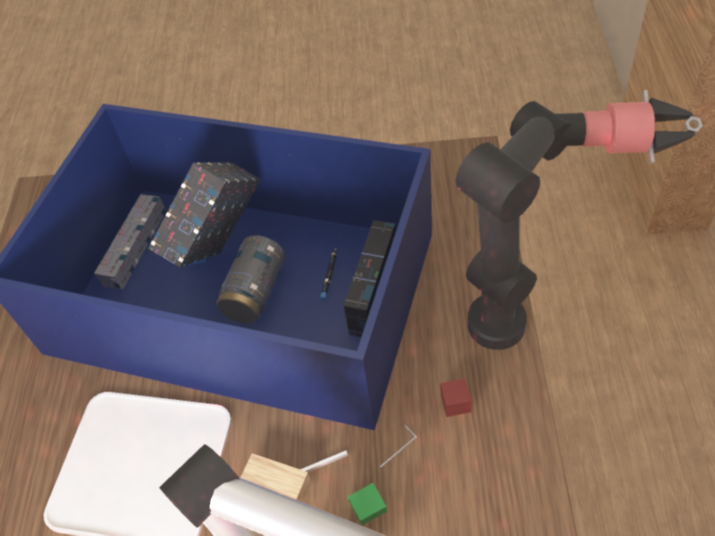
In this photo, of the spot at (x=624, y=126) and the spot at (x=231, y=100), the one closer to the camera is the spot at (x=624, y=126).
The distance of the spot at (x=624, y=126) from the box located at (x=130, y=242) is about 89 cm.
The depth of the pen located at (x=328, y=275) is 138 cm.
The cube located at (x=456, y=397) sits 119 cm from the camera.
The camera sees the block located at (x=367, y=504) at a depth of 112 cm.
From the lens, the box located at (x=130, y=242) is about 143 cm away.
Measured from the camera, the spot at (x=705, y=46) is 181 cm away.
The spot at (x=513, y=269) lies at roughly 113 cm from the camera.
